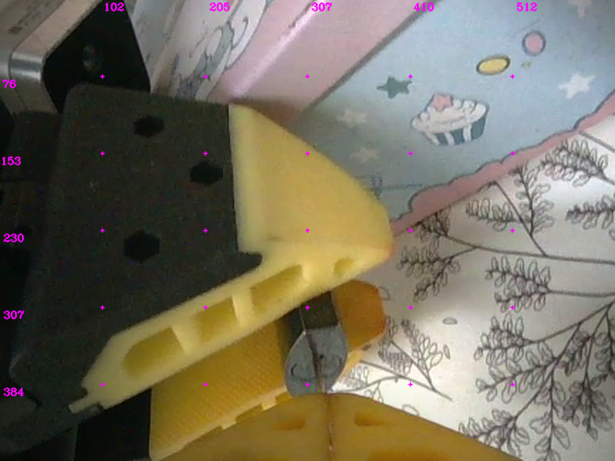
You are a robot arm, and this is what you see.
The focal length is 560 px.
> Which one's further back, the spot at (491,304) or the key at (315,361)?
The spot at (491,304).
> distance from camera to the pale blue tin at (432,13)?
95 millimeters.
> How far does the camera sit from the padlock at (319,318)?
104 millimeters.
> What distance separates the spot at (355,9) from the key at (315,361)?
67 millimeters.
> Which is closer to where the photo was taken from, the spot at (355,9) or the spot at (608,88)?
The spot at (355,9).
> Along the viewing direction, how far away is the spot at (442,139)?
127 millimeters.
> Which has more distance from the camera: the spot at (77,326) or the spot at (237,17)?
The spot at (237,17).
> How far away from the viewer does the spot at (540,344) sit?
125 millimeters.
